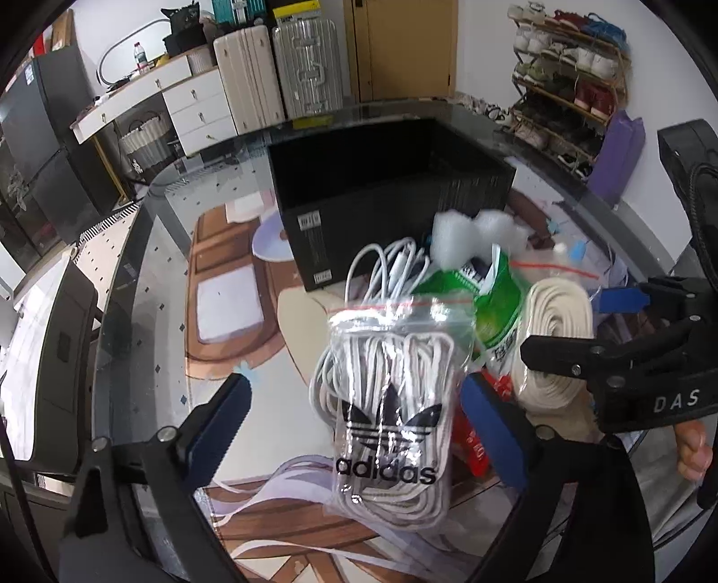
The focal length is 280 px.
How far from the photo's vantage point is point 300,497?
0.400ft

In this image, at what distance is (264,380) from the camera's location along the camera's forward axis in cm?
16.4

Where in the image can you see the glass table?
[148,278]

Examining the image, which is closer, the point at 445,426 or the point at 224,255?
the point at 445,426

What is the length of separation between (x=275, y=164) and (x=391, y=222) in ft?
0.388

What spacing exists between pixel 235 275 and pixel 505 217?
0.223 metres

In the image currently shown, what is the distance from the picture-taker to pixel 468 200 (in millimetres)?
177

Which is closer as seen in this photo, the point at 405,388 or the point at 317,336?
the point at 405,388

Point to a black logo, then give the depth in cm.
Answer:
[386,404], 11.5 cm

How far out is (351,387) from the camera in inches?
4.89

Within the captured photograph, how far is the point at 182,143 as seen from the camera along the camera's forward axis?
1.193 m

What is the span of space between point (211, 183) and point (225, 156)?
0.331 ft

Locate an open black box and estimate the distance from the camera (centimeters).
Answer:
[391, 197], 15.7 centimeters

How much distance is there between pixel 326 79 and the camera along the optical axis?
3.807 feet

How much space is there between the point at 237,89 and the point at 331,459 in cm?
165.0

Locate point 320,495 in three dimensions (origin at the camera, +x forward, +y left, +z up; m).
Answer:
(0.123, 0.020, -0.108)

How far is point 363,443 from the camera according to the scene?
4.30 inches

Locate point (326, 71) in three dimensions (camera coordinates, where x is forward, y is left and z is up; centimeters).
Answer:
(111.9, 16.6, 124.3)

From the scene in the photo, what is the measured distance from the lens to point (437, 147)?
9.34 inches

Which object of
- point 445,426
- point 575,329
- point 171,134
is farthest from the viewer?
point 171,134
